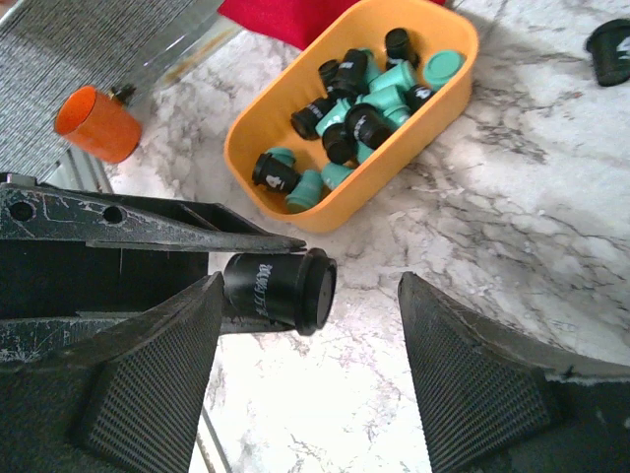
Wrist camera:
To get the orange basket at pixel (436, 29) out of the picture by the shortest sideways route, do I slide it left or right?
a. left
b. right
b

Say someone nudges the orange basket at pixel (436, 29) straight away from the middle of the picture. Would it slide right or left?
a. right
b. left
a

